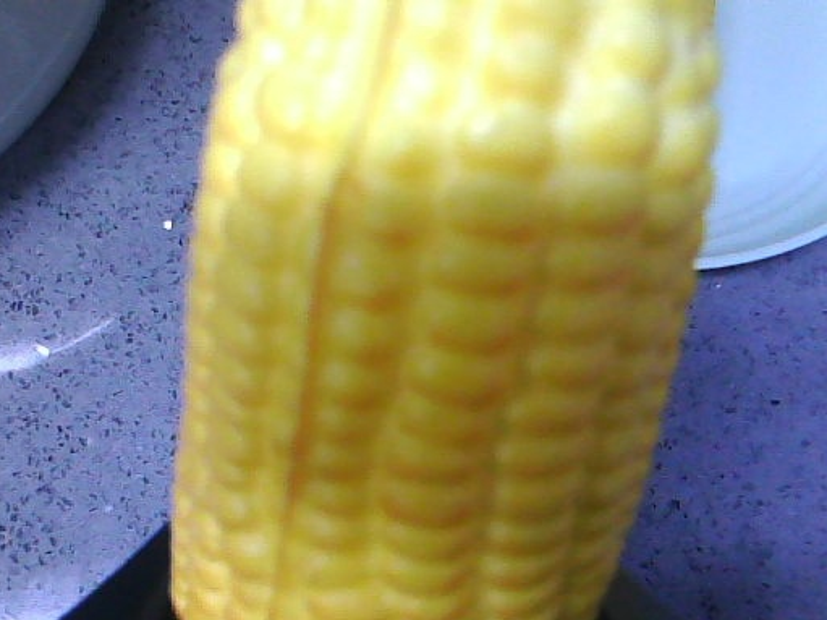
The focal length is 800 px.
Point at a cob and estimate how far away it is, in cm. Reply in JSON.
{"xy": [455, 193], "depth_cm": 6.1}
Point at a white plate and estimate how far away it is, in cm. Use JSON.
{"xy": [803, 154], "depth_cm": 25.4}
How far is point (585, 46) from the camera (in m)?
0.060
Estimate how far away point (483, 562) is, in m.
0.074
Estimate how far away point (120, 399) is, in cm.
24.3
